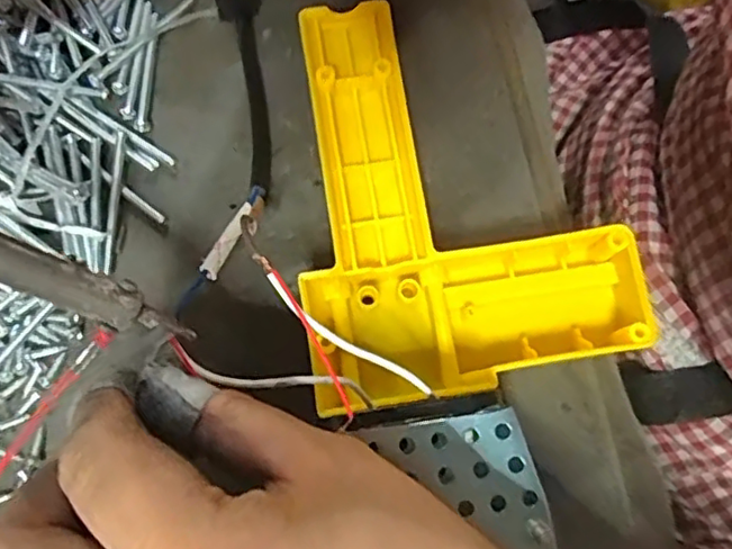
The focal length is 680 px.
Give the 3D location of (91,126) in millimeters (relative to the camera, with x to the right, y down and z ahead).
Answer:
(-109, -59, 274)

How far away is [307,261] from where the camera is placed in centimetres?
26.1

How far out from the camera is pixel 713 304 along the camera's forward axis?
28.0 centimetres

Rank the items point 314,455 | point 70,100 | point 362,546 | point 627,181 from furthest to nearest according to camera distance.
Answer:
point 627,181 > point 70,100 > point 314,455 > point 362,546

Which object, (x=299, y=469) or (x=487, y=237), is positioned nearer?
(x=299, y=469)

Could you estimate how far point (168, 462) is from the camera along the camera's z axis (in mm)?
136

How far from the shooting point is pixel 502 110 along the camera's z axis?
0.938ft

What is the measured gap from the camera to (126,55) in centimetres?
28.5

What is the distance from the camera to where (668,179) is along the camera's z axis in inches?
12.15

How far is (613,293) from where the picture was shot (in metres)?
0.25

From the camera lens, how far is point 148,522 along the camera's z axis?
0.13 meters

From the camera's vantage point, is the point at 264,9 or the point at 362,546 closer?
the point at 362,546

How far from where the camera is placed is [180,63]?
292mm

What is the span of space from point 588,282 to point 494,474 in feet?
0.27

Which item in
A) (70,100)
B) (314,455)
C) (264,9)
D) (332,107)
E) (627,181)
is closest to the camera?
(314,455)

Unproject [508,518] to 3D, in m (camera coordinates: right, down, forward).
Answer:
(0.044, 0.074, 0.209)

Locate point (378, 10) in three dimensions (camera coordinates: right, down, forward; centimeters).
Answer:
(0.5, -9.8, 25.3)

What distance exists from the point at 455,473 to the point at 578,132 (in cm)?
25.4

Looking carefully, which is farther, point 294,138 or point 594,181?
point 594,181

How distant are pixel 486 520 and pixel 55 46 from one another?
0.24 meters

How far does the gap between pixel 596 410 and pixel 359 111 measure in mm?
140

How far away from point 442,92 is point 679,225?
0.391 ft

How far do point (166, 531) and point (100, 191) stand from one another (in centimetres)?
17.7
